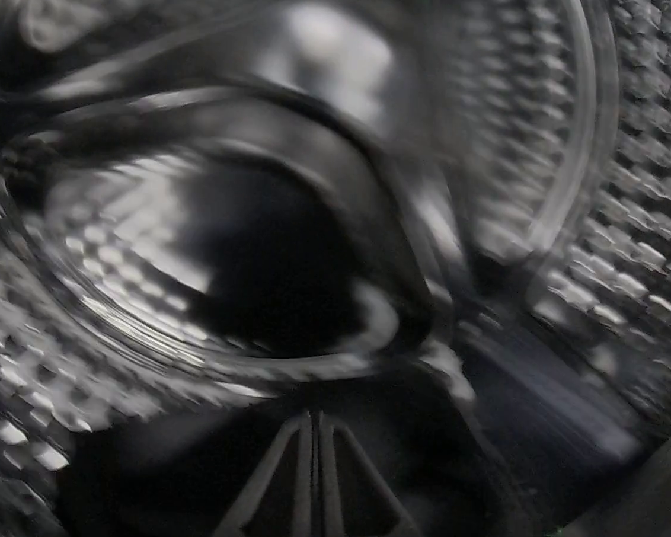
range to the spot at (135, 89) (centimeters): 14.0
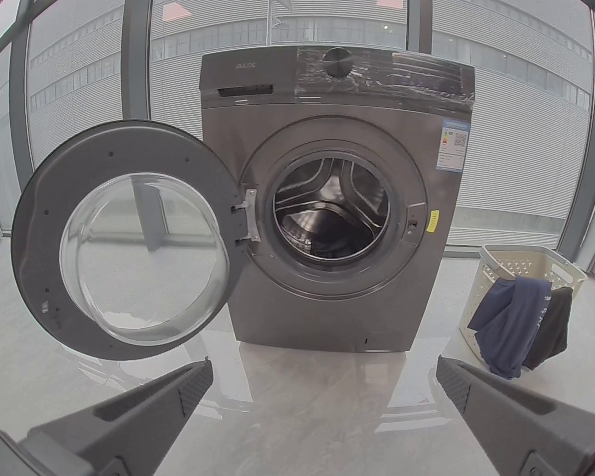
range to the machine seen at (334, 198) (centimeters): 78.3
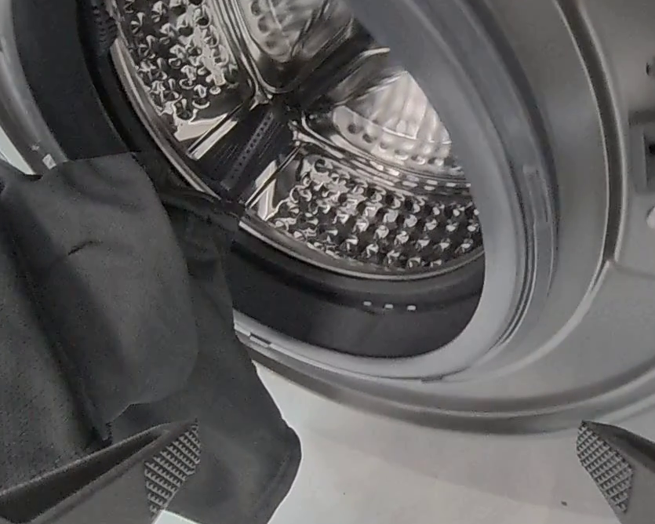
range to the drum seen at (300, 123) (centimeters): 53.5
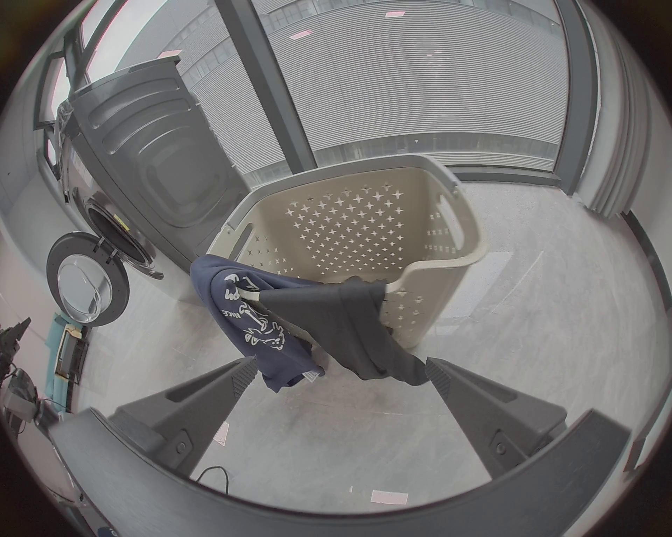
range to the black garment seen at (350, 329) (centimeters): 19.7
